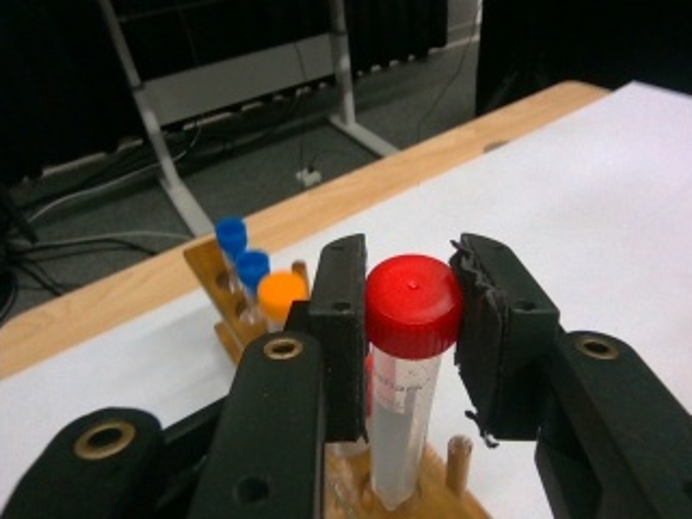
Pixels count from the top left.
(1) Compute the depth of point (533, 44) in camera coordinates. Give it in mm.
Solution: Roughly 1437 millimeters from the viewpoint.
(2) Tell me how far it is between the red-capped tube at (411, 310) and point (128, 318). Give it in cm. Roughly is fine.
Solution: Estimated: 38 centimeters.
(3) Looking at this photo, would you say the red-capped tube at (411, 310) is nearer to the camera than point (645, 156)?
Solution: Yep
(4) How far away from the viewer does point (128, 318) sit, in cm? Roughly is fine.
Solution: About 41 centimeters from the camera.
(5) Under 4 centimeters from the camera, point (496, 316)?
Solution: Nope
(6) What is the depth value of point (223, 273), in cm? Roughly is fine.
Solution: It's roughly 28 centimeters from the lens.
